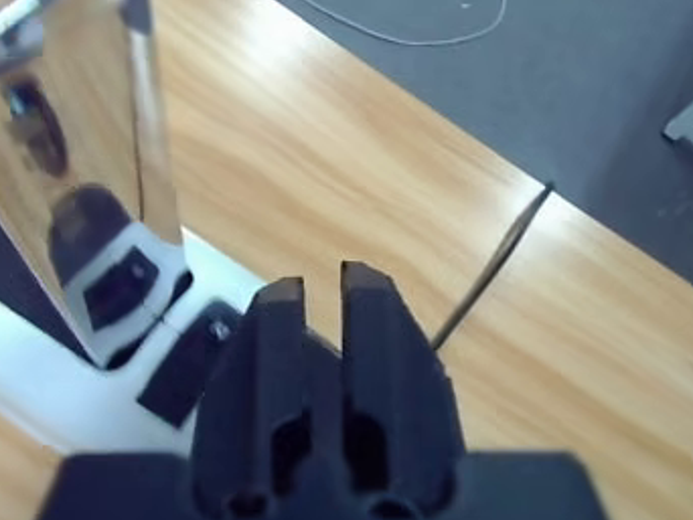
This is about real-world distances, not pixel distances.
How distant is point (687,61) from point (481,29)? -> approximately 0.66 m
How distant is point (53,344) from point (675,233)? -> approximately 1.70 m
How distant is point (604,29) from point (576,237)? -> approximately 1.54 m
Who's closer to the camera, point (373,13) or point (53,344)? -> point (53,344)
